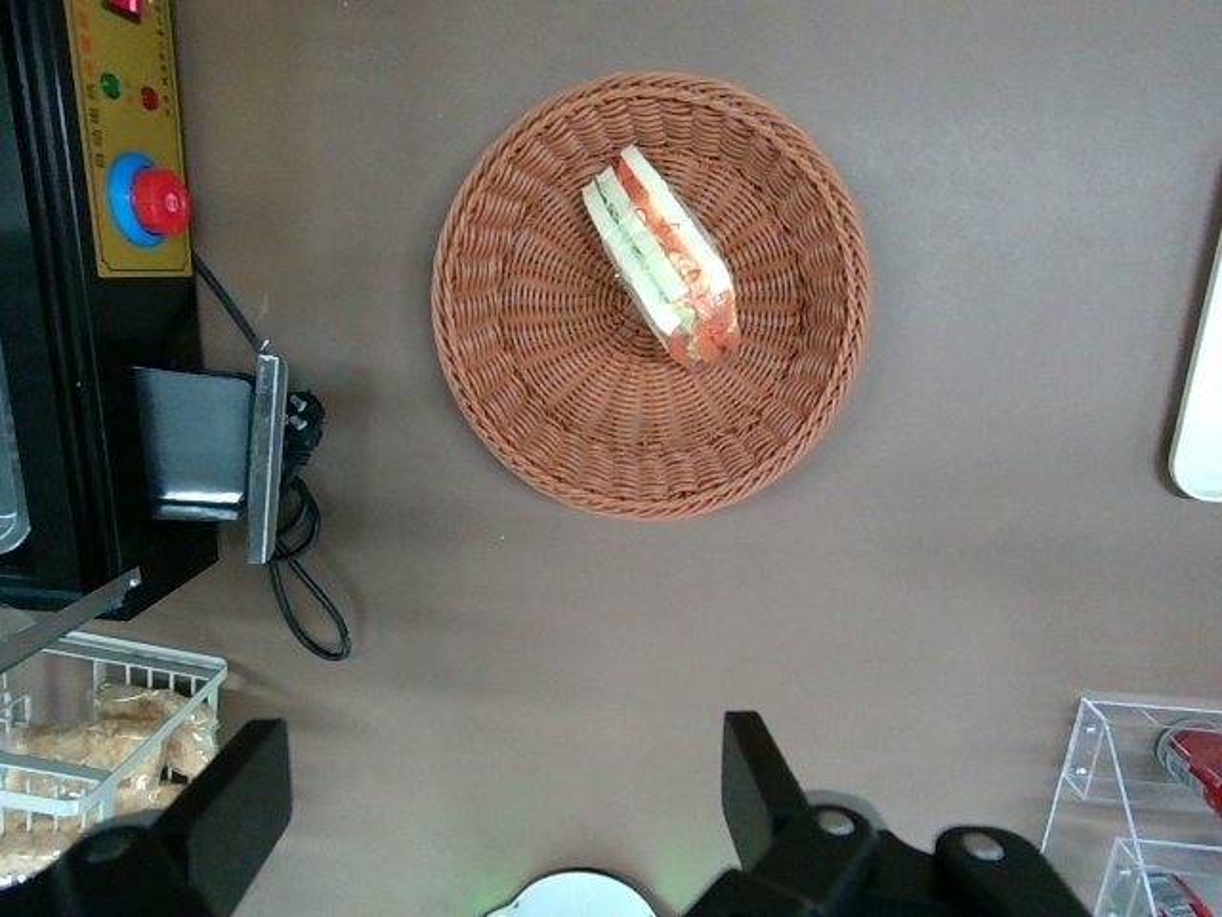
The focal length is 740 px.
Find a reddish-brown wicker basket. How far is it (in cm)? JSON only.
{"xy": [562, 381], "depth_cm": 55.2}
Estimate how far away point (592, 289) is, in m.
0.533
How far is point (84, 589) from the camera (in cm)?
47.2
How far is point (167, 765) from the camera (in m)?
0.644
